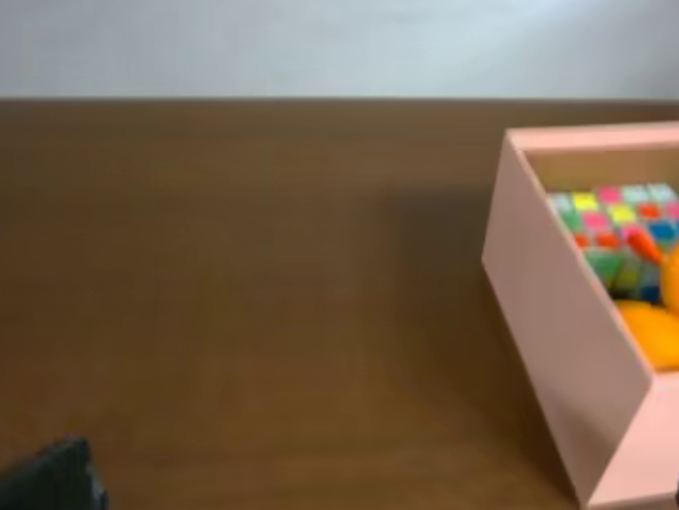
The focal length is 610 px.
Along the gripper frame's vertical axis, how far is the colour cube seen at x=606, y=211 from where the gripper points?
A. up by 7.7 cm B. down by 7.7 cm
B.
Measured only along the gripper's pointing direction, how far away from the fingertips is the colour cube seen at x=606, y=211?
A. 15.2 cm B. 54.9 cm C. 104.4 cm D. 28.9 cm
D.
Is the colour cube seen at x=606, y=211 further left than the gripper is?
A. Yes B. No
B.
